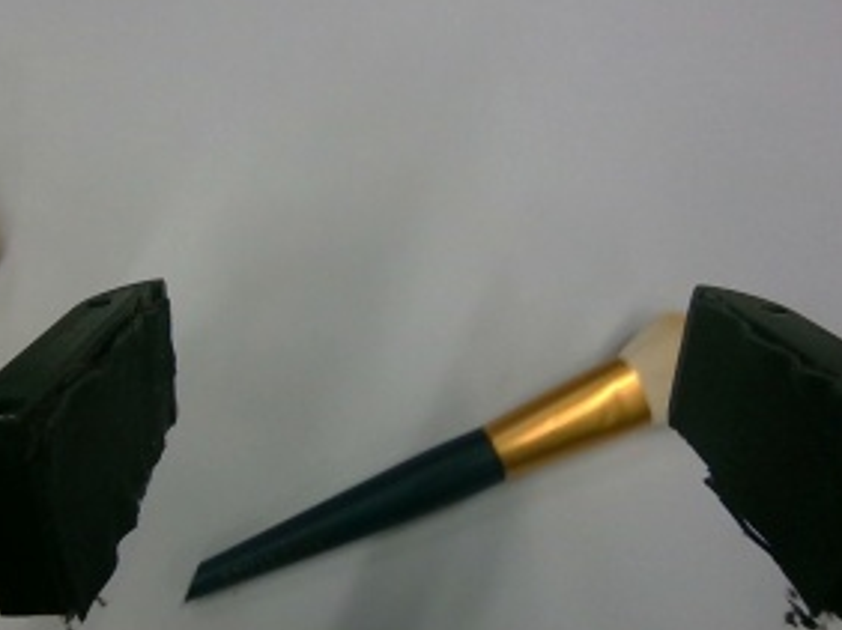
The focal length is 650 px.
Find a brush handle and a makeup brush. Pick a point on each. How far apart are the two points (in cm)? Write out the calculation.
Brush handle: at (458, 470), depth ≈ 18.5 cm
Makeup brush: at (613, 398), depth ≈ 18.5 cm
Gap in the image plane ≈ 4.9 cm
Depth gap = 18.5 - 18.5 = 0.0 cm
Straight-line distance = sqrt(gap in the image plane^2 + depth gap^2) = sqrt(4.9^2 + 0.0^2) = 4.9 cm
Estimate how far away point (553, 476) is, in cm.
19.5
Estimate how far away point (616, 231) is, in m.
0.222
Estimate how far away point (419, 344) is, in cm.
21.4
